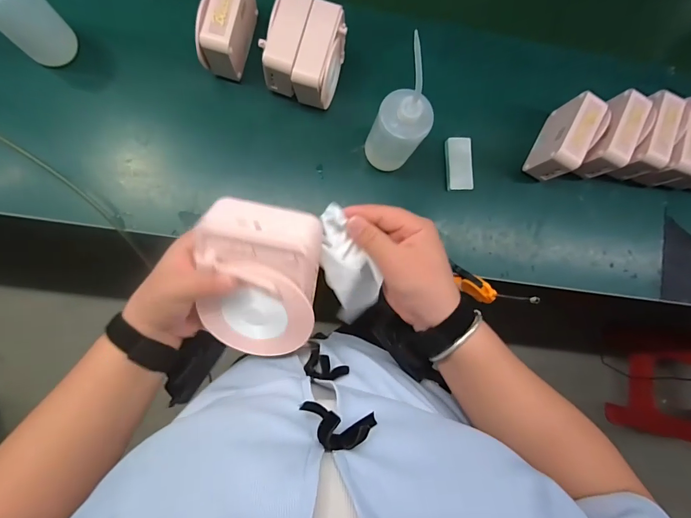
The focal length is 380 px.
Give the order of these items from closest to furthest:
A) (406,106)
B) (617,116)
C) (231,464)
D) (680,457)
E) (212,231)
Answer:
(231,464), (212,231), (406,106), (617,116), (680,457)

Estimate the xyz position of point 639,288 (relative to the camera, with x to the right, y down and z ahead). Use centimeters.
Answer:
(53.3, 5.4, 69.4)

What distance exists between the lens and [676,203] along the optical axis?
2.314ft

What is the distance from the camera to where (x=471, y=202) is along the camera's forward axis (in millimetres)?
661

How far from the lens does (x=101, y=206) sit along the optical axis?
0.585 meters

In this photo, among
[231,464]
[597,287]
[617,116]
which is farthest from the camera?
[597,287]

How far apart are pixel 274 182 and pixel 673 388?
1.658 metres

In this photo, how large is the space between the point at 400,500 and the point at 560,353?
1546 millimetres

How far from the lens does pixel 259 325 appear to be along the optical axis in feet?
1.120

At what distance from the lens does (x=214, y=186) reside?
622 mm

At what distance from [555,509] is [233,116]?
0.636 metres

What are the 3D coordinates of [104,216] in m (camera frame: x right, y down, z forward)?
(-0.368, -0.064, 0.584)

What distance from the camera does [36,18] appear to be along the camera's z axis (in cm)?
52.2

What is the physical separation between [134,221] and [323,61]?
37.8cm

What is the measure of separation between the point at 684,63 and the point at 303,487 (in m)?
1.329

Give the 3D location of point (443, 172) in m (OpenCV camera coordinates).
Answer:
(0.170, -0.151, 0.669)

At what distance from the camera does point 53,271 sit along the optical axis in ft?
4.431

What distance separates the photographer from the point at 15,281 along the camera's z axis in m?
1.296

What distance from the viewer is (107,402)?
12.71 inches

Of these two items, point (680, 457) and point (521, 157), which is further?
point (680, 457)

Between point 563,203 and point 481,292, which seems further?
point 563,203

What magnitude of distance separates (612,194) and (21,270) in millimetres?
1692
